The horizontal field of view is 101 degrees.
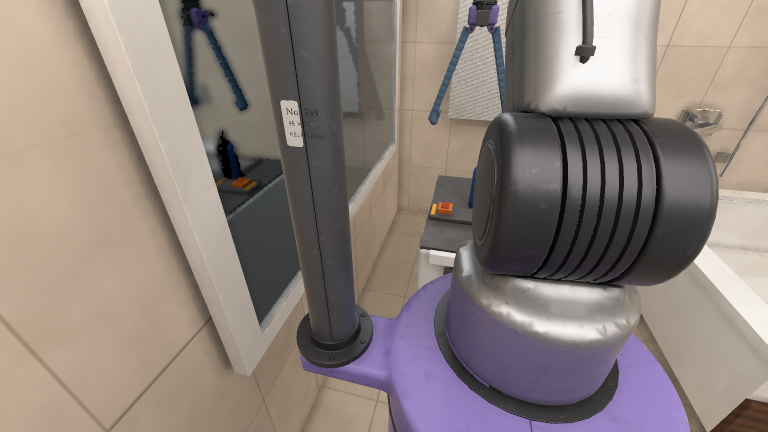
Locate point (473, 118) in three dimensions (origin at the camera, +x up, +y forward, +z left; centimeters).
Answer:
(67.0, 217.2, -61.5)

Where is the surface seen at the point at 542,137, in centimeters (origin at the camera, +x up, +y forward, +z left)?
(5.5, 22.3, -11.2)

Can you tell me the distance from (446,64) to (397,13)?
1.920 ft

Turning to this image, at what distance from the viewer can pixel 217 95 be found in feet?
1.934

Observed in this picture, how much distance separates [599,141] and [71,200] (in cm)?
61.4

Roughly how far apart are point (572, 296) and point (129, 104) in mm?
598

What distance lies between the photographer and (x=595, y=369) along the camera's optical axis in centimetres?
27.0

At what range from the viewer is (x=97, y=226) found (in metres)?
0.467

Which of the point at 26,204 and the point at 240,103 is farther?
the point at 240,103

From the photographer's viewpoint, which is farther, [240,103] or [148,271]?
[240,103]

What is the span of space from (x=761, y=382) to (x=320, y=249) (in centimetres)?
165.5

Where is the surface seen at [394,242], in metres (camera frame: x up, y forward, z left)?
(-0.208, 2.480, -0.082)

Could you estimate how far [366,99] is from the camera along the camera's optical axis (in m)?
1.450

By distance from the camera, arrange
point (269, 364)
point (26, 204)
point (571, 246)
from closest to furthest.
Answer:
point (571, 246)
point (26, 204)
point (269, 364)

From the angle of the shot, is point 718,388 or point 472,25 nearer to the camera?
point 472,25

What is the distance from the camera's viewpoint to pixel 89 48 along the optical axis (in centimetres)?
42.8

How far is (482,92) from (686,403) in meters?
1.924

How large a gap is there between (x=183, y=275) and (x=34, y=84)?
1.232 feet

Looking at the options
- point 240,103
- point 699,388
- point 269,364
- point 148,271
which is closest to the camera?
point 148,271

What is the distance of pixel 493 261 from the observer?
0.247 metres

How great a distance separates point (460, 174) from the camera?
258.0cm

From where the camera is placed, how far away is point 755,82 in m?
1.843

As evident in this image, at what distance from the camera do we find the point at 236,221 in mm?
688
